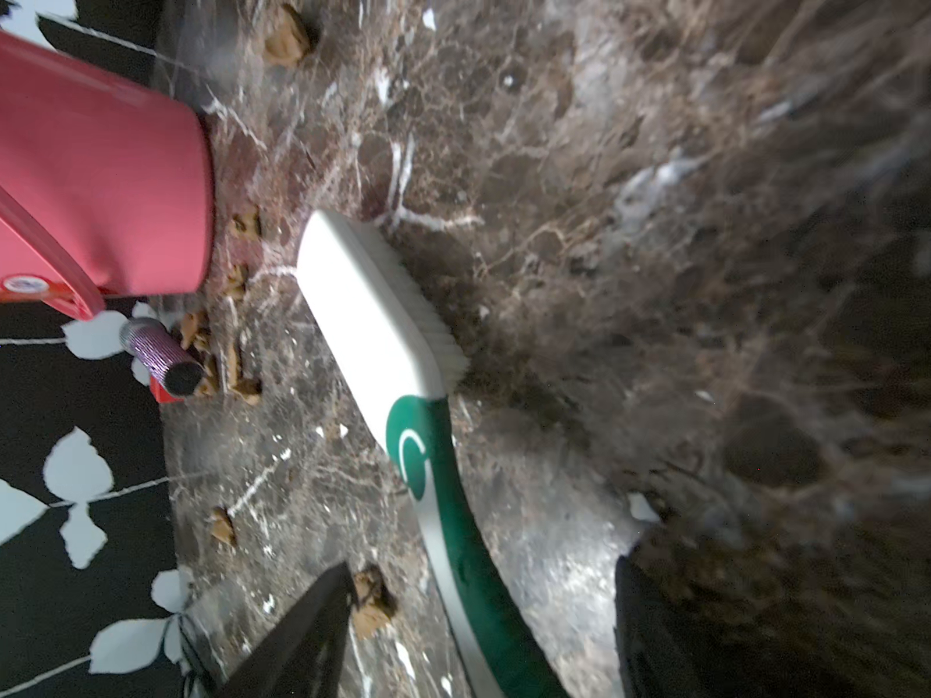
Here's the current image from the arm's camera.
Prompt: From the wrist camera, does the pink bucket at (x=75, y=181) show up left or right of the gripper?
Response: left

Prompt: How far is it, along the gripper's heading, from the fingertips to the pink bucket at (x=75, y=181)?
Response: about 221 mm

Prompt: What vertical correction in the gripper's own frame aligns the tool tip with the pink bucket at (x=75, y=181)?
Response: 71 mm up

